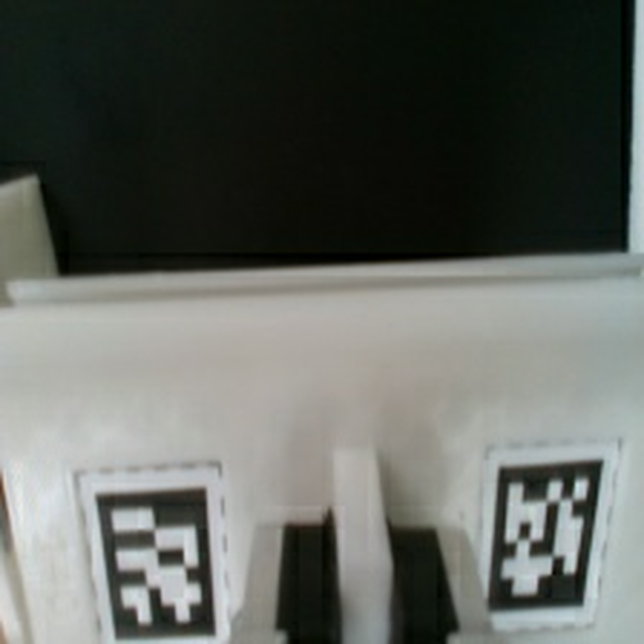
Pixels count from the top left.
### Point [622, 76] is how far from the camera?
135mm

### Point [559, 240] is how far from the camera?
143mm

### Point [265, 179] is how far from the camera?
136mm

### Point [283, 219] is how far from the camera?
138mm

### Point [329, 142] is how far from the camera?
135mm

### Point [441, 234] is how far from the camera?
141mm

